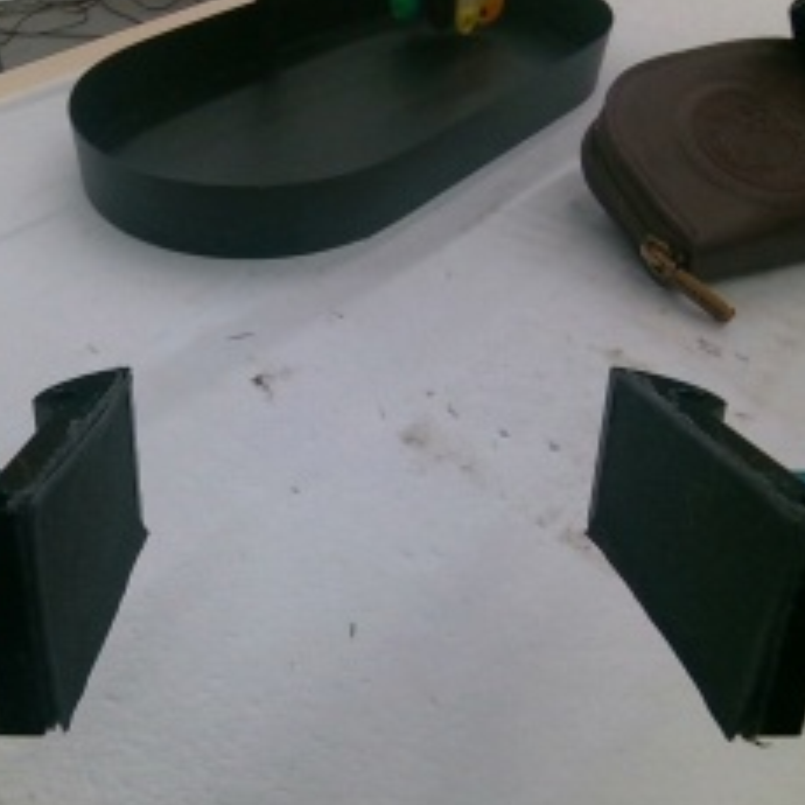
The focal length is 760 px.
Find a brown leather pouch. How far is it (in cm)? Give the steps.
Location: (747, 176)
Edge pixels: (684, 53), (790, 262)
Apparent size = √((790 − 684)² + (262 − 53)²) = 234 px
Actual size ≈ 9.1 cm
Depth = focal length × actual size ÷ apparent size = 760 × 9.1 ÷ 234 = 29.6 cm
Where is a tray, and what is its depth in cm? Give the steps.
Location: (281, 124)
Edge pixels: (75, 126), (540, 126)
Apparent size = 540 − 75 = 465 px
Actual size ≈ 20.5 cm
Depth = focal length × actual size ÷ apparent size = 760 × 20.5 ÷ 465 = 33.5 cm
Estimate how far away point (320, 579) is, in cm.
18.8
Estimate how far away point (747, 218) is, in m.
0.262
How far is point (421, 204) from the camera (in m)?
0.306
